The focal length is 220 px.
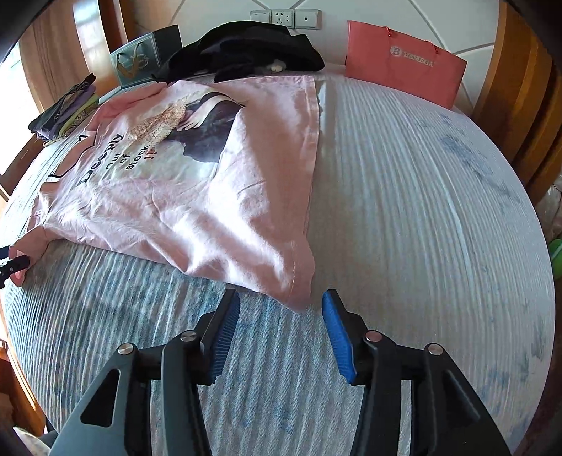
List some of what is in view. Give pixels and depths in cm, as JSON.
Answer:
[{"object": "coral paper bag", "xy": [402, 68], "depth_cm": 32.6}]

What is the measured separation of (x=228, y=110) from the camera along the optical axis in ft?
0.836

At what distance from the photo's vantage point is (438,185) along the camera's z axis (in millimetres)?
200

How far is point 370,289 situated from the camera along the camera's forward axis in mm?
142

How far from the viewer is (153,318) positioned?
0.134 meters

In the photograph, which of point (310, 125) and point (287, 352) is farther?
point (310, 125)

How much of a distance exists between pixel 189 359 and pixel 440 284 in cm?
18.0

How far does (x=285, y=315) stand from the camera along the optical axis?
0.135 metres

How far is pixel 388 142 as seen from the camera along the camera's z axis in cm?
24.3

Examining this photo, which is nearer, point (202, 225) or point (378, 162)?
point (202, 225)

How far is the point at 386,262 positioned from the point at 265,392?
126 millimetres

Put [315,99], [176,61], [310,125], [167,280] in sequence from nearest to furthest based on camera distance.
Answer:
[167,280], [310,125], [315,99], [176,61]

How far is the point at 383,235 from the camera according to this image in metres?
0.166

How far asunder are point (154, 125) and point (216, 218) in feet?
0.839

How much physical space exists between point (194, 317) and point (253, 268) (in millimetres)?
58

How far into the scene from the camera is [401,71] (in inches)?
13.11

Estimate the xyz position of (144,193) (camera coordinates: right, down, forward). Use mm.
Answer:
(-146, -39, 201)

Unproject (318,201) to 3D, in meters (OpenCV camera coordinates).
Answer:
(0.033, -0.023, 0.187)
